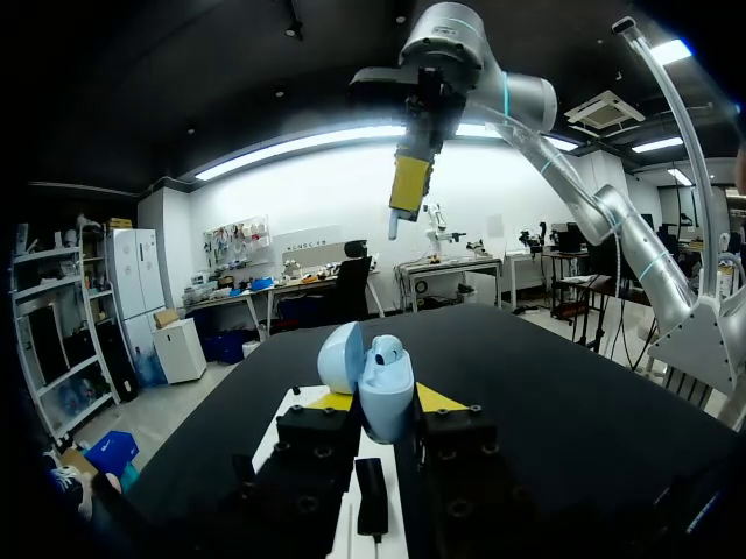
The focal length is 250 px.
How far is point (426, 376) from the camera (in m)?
0.37
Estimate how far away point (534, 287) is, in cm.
324.3
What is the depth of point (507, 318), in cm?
57.1
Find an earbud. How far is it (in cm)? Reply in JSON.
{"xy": [387, 348], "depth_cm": 11.8}
